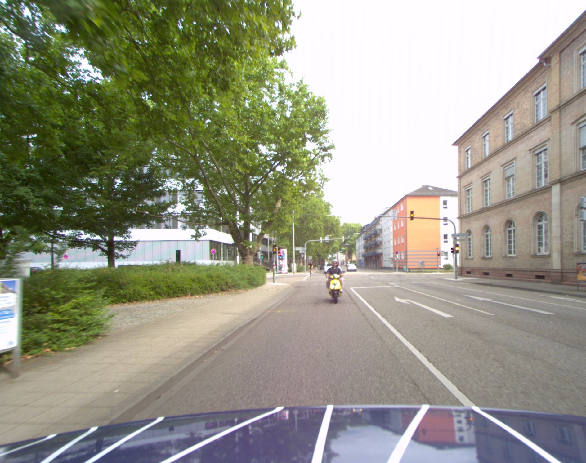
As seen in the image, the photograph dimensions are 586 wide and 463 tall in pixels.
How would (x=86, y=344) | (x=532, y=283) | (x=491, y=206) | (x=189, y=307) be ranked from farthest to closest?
1. (x=491, y=206)
2. (x=532, y=283)
3. (x=189, y=307)
4. (x=86, y=344)

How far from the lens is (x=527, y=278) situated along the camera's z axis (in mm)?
16718

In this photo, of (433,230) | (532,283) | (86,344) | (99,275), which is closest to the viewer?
(86,344)

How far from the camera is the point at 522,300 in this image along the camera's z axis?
32.3ft

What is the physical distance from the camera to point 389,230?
5743 cm

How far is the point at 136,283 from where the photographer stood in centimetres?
1268

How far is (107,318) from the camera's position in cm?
603

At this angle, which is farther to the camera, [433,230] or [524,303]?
[433,230]

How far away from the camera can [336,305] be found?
1080 cm

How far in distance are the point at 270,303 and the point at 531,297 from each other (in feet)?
37.7

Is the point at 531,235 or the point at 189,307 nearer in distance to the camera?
the point at 189,307

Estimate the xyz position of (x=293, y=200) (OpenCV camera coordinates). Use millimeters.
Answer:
(187, -2061, 20165)

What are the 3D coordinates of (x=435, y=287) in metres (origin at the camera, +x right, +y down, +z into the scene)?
(8.82, 3.39, 16.11)

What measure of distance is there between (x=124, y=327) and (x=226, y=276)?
8.02m

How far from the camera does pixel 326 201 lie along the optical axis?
187ft

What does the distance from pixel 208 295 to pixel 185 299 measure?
1.12 metres

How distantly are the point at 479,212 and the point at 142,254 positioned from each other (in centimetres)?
4491

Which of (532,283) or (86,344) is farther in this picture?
(532,283)

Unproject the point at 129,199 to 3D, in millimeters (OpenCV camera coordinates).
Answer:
(-12315, -2257, 24183)

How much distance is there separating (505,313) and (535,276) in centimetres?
1265

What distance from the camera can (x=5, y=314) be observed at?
12.7 feet

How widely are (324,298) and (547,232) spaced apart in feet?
49.6

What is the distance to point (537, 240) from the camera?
16351 mm
